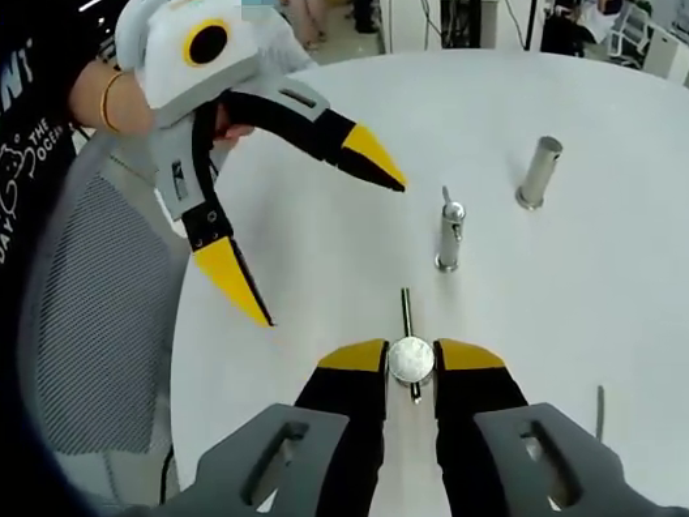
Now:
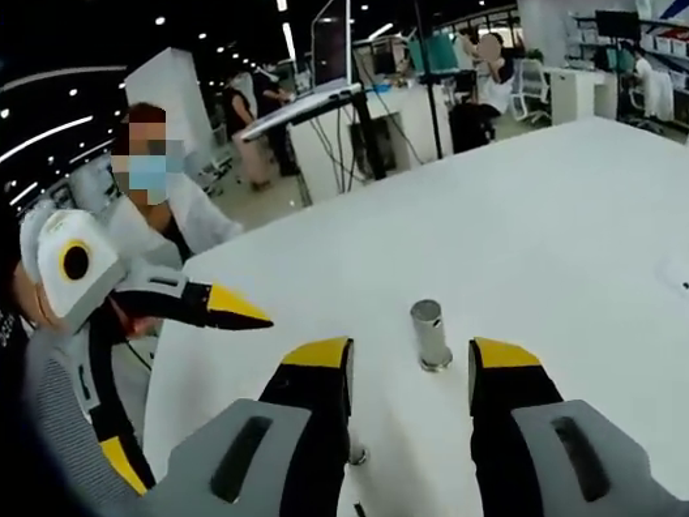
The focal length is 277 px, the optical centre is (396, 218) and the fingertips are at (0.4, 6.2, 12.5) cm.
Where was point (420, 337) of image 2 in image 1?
[533, 167]
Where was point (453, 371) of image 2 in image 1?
[541, 215]
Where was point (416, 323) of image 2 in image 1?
[539, 150]
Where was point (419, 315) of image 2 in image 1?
[544, 145]
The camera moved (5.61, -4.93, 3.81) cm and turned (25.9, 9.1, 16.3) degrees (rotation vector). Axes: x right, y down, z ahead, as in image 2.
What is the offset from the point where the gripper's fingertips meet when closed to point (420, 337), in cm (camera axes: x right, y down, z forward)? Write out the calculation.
In image 1: (533, 167)
Lens distortion: too large to triangulate
Depth ≈ 16.4 cm
Right of the camera ≈ 1.5 cm
Down from the camera ≈ 7.5 cm
From the fingertips = (right, down, depth) - fingertips = (1.5, 7.5, 16.4) - (0.4, 6.2, 12.5) = (1.1, 1.3, 3.9) cm
Between the fingers? no
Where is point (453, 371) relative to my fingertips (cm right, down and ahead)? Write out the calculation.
In image 1: (541, 215)
Lens distortion: too large to triangulate
Depth ≈ 18.2 cm
Right of the camera ≈ 4.3 cm
Down from the camera ≈ 11.4 cm
From the fingertips = (right, down, depth) - fingertips = (4.3, 11.4, 18.2) - (0.4, 6.2, 12.5) = (3.9, 5.2, 5.7) cm
Between the fingers? no
